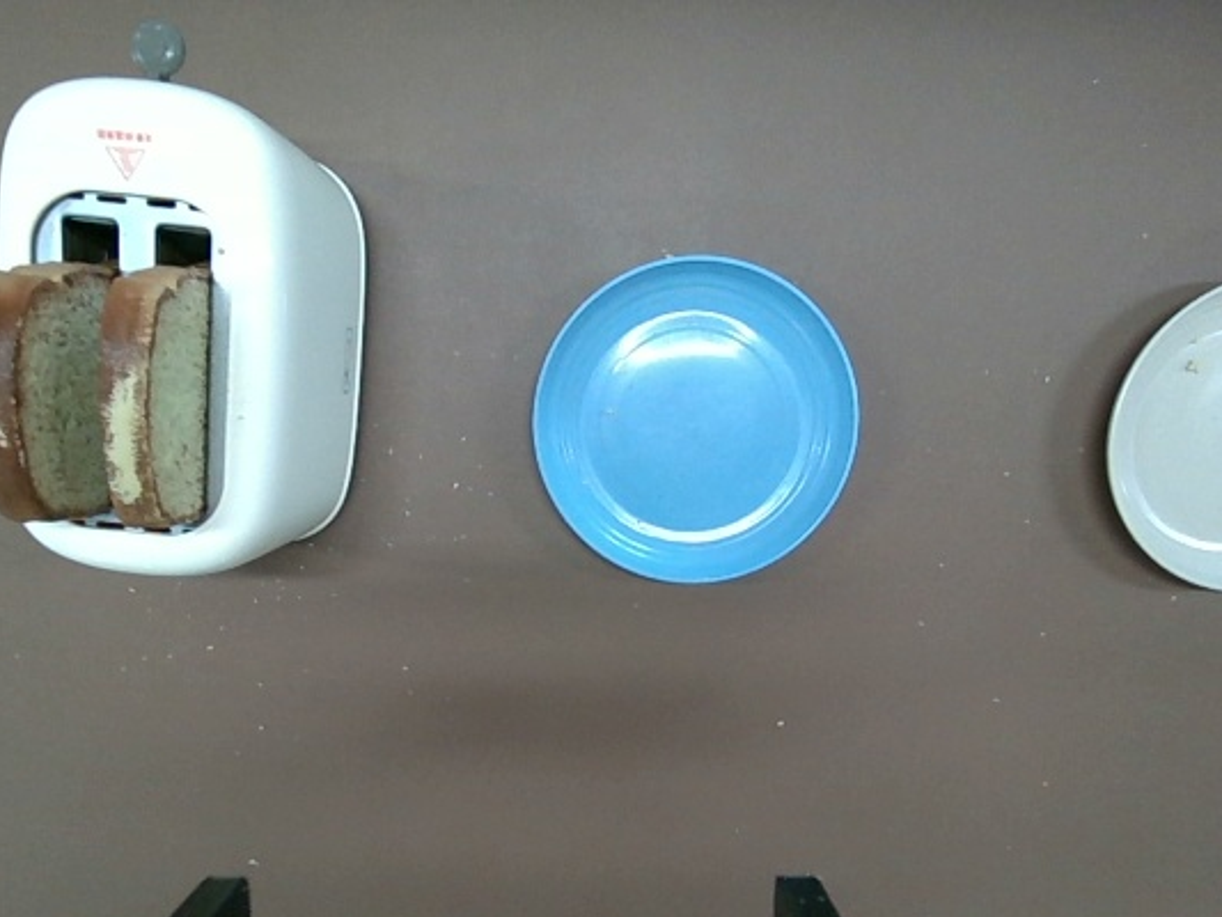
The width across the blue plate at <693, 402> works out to 8 in.
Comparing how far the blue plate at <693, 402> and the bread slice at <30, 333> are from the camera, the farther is the blue plate.
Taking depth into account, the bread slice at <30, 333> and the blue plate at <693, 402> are 14 in apart.
